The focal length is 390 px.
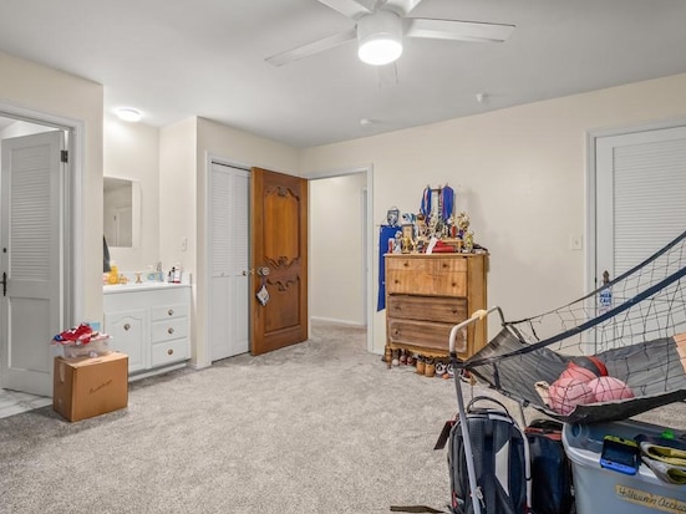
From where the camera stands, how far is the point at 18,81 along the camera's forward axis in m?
2.62

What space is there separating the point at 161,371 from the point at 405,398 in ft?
7.43

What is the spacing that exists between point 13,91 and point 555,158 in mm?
4218

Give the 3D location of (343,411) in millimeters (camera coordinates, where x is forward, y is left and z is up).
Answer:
(2843, 3, -1097)

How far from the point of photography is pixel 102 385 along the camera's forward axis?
271cm

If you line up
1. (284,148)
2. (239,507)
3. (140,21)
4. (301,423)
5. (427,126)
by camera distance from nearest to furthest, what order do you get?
(239,507) → (140,21) → (301,423) → (427,126) → (284,148)

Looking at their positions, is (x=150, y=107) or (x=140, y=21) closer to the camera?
(x=140, y=21)

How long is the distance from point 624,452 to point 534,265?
240 cm

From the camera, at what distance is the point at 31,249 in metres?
3.06

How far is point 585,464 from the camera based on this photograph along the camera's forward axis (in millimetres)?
1455

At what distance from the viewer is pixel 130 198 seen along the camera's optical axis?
12.8 ft

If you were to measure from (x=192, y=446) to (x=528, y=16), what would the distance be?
3117mm

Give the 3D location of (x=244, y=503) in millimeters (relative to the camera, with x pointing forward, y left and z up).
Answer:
(1800, 446, -1110)

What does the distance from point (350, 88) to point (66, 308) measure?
2.82 m

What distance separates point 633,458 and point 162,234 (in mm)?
4075

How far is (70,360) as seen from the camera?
2.72 m

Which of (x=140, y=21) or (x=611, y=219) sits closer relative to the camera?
(x=140, y=21)

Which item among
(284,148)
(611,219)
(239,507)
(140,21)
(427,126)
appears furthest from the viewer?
(284,148)

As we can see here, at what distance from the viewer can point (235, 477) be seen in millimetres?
2005

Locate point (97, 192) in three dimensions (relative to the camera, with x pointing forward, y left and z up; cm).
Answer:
(306, 195, 52)

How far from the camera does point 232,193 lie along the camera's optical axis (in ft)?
14.0

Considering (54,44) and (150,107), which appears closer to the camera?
(54,44)

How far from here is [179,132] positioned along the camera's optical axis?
13.0ft
